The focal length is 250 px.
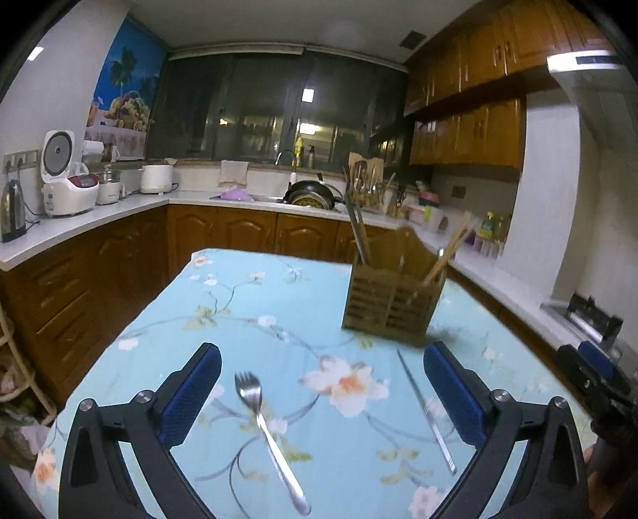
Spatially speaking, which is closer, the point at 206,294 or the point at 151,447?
the point at 151,447

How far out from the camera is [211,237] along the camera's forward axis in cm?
134.9

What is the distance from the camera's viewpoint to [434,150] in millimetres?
1462

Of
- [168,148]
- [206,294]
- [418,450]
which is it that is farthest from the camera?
[168,148]

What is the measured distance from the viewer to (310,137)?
70.96 inches

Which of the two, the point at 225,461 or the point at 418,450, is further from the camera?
the point at 418,450

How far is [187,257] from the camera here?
4.528 ft

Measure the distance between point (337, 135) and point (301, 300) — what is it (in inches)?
70.99

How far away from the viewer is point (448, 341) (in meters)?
0.41

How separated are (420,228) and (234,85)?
1.94 meters

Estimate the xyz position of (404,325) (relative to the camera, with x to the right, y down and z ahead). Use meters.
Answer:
(0.133, 0.085, 0.381)

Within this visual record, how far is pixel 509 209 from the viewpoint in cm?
108.6

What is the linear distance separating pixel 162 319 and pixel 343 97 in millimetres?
2128

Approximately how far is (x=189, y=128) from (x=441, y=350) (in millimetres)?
2374

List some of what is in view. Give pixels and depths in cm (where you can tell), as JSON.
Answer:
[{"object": "metal chopstick", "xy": [426, 411], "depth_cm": 25.3}, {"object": "wooden slatted utensil holder", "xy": [393, 305], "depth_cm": 37.5}, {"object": "kettle", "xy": [12, 215]}, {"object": "metal fork", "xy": [267, 430], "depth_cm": 20.7}, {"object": "floral blue cloth", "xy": [247, 319], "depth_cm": 38.6}, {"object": "pan", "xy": [309, 194], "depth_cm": 141.0}]

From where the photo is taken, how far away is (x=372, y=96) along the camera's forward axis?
170.0 centimetres

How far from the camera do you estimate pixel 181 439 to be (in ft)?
0.20

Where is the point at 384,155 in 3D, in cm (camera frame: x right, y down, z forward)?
(52.7, -101.2, 189.8)
